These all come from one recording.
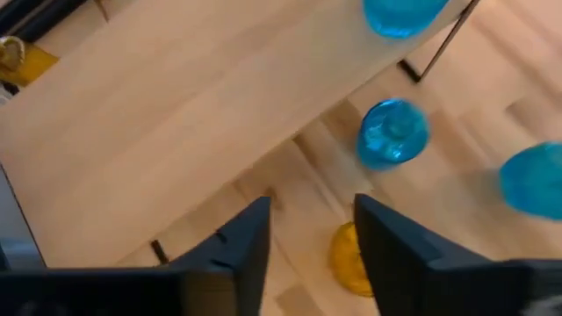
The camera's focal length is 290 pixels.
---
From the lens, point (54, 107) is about 27 centimetres away.
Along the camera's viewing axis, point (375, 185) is 35 centimetres out.
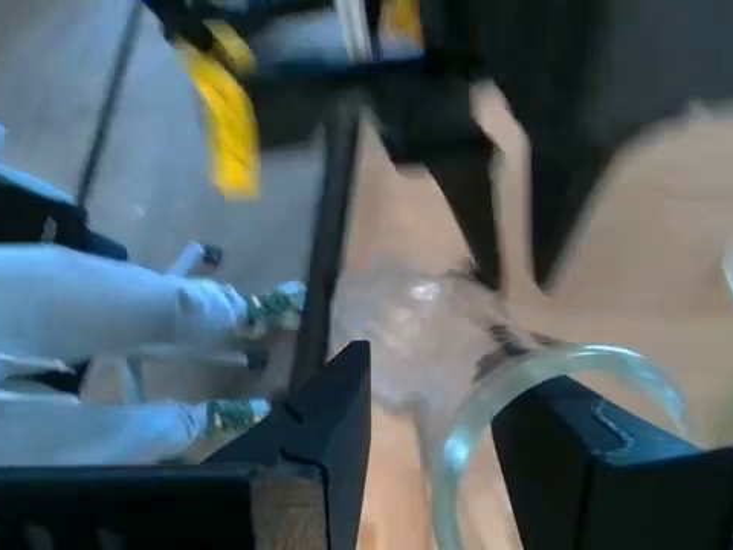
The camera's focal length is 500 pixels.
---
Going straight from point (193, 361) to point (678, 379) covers 142 centimetres.
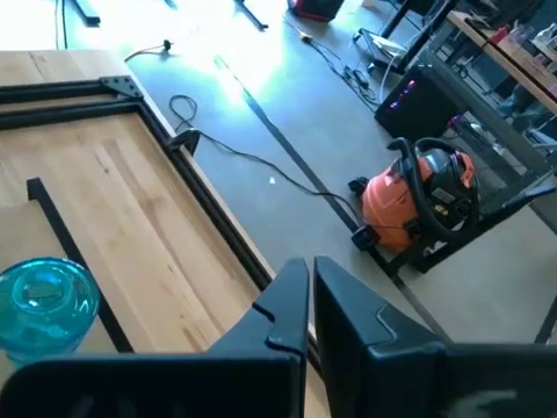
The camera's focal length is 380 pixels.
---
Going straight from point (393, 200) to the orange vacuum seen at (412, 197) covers 13 centimetres.
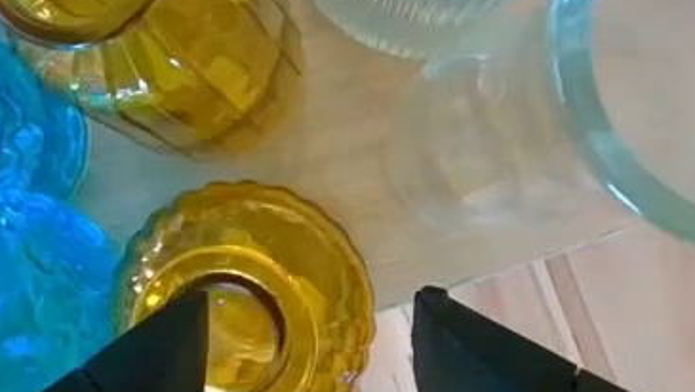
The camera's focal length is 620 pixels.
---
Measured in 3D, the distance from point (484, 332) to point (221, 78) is 8 centimetres.
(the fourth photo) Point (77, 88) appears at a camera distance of 11 centimetres.
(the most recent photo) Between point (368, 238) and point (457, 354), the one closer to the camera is point (457, 354).
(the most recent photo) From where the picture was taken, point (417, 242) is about 21 centimetres away.
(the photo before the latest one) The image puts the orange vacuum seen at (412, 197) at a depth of 177 centimetres.
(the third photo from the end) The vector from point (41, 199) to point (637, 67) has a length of 113 centimetres.
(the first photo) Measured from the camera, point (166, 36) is 26 centimetres away.
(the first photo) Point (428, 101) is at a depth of 35 centimetres.
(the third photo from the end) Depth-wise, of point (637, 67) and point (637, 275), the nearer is point (637, 67).
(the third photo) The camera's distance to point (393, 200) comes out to 189 centimetres.
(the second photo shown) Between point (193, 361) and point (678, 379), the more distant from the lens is point (193, 361).
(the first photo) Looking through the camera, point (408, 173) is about 34 centimetres away.
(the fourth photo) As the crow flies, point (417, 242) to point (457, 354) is 12 centimetres.
